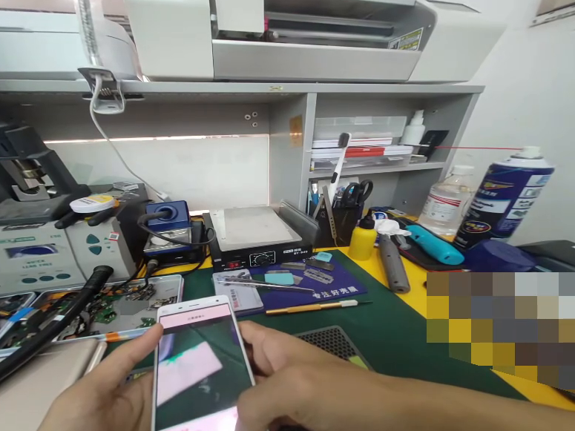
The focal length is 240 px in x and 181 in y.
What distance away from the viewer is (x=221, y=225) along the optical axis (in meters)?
0.417

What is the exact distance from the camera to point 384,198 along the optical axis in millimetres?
662

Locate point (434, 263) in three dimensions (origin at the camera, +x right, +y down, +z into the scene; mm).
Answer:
(218, 95, 409)

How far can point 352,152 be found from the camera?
0.420 meters

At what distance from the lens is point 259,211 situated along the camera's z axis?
49.3 centimetres

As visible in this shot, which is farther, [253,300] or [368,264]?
[368,264]

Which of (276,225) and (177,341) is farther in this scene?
(276,225)

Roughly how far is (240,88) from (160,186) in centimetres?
33.5

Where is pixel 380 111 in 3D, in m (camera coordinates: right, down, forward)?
(0.186, -0.284, 0.504)

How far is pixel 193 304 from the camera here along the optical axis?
226 mm

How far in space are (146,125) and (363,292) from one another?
535 millimetres

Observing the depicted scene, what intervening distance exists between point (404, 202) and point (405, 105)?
288 mm

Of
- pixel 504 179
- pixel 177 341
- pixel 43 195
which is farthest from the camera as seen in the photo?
pixel 504 179

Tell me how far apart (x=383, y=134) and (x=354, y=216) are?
0.654ft

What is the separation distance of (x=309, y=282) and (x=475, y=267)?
9.62 inches

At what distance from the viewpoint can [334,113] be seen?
18.61 inches

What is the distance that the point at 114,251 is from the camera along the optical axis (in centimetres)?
28.3

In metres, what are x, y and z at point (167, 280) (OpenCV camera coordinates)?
(-0.174, 0.123, 0.327)

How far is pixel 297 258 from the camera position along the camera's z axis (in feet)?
1.323

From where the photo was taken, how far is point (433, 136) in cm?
51.7

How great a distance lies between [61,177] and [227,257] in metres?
0.277

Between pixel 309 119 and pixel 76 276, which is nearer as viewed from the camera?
pixel 76 276

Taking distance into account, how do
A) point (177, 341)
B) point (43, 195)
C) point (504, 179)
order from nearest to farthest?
1. point (177, 341)
2. point (43, 195)
3. point (504, 179)
